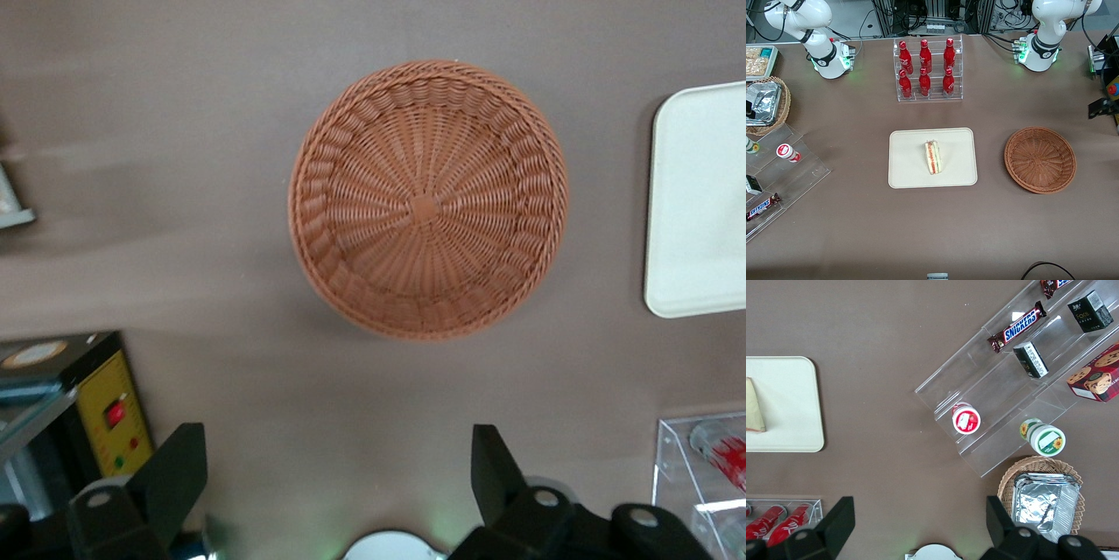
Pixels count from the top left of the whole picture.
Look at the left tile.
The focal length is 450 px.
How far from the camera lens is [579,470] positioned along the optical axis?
641 mm

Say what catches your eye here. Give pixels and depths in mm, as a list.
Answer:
- basket (428, 199): 511 mm

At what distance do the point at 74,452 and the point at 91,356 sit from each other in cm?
10.1

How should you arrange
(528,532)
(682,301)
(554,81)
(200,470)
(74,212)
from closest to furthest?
(528,532) → (200,470) → (554,81) → (74,212) → (682,301)

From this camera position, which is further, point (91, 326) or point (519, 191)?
point (91, 326)

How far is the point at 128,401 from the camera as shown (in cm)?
56.5

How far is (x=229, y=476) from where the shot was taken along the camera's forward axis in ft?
2.095

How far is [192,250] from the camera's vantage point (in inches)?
21.19

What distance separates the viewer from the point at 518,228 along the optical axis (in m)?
0.512

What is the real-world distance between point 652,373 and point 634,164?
0.278m

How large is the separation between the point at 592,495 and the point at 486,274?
1.273ft

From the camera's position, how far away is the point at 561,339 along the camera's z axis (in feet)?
1.897

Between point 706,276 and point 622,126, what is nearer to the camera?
point 622,126

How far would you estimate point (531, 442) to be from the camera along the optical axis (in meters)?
0.626

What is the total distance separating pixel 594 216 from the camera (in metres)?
0.530

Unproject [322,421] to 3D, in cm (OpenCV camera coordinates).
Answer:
(-7.3, 18.4, 61.3)

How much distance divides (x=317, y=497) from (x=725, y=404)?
1.899 feet

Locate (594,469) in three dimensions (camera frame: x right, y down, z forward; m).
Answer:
(0.312, 0.261, 0.640)
